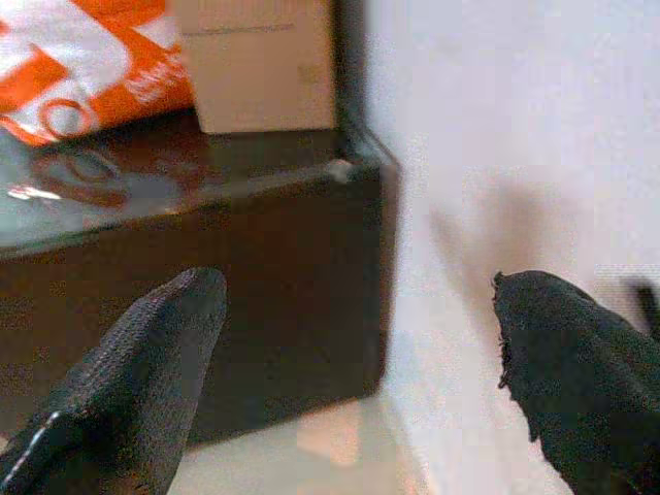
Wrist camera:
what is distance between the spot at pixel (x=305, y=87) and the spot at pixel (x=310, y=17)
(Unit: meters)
About 0.078 meters, straight-line.
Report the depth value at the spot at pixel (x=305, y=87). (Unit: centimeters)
Roughly 49.9 centimeters.
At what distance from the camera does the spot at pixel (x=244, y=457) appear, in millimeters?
It's about 806 millimeters away.
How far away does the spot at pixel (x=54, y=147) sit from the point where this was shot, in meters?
Depth: 0.562 meters.
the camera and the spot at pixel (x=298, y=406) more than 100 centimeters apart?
No.
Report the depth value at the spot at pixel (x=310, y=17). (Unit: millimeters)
Close to 443 millimeters.
